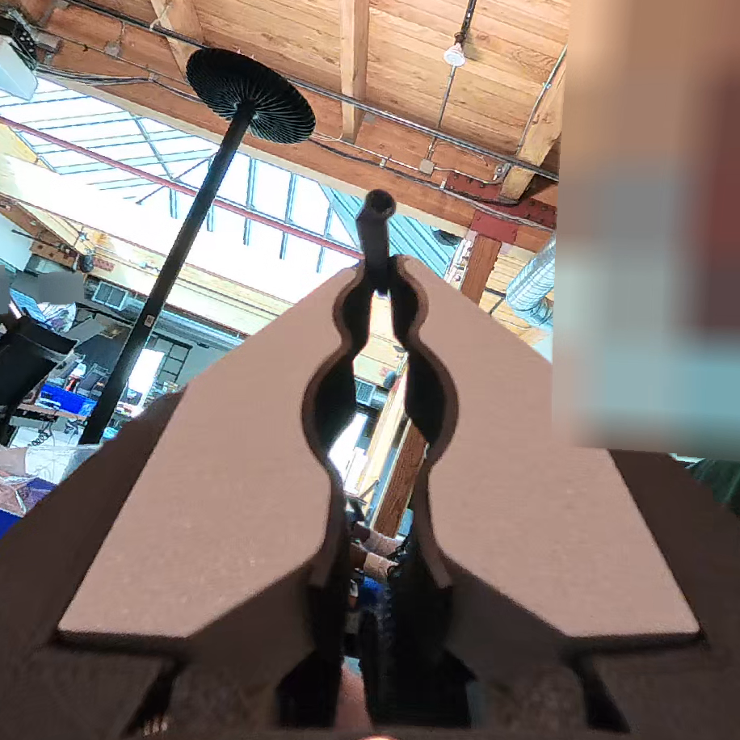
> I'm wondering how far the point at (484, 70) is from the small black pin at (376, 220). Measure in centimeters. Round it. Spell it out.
four hundred sixteen centimetres
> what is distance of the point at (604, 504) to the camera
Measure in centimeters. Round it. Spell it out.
eight centimetres
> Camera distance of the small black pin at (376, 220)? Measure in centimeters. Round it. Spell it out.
twelve centimetres
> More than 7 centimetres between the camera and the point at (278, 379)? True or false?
true
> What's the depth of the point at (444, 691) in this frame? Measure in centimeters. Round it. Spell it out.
fifteen centimetres
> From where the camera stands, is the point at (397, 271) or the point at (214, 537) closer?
the point at (214, 537)
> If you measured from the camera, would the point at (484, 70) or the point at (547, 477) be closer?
the point at (547, 477)
